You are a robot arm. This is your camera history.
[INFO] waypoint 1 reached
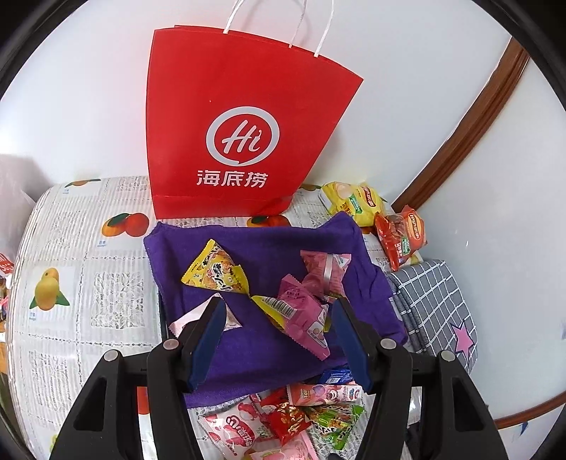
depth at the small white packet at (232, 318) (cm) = 25.0
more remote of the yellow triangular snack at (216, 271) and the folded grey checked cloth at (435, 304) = folded grey checked cloth
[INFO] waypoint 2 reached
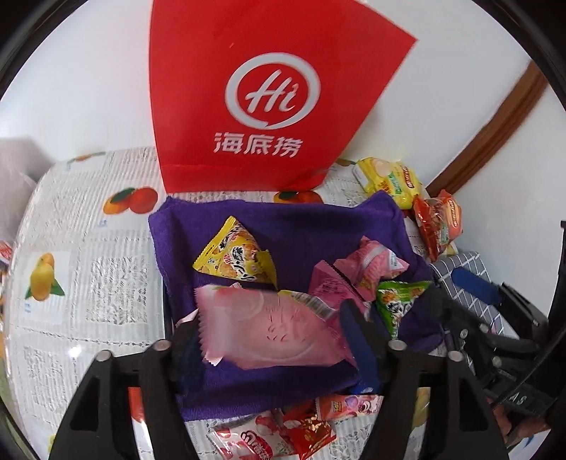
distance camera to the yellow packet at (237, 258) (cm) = 19.1
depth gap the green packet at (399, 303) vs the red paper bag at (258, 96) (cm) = 4.2
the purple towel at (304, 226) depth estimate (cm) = 27.2
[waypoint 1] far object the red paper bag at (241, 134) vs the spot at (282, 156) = spot at (282, 156)
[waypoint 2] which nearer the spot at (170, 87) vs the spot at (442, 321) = spot at (442, 321)
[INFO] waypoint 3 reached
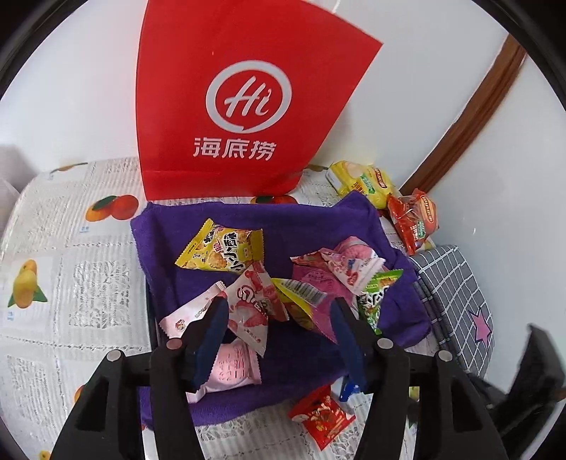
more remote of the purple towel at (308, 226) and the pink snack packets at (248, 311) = purple towel
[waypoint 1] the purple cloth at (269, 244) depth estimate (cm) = 32.4
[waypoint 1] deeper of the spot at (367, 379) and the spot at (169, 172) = spot at (169, 172)
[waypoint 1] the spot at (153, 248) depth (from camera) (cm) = 23.7
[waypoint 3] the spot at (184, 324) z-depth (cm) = 17.0
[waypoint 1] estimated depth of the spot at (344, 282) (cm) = 34.8
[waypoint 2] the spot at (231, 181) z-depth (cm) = 26.6
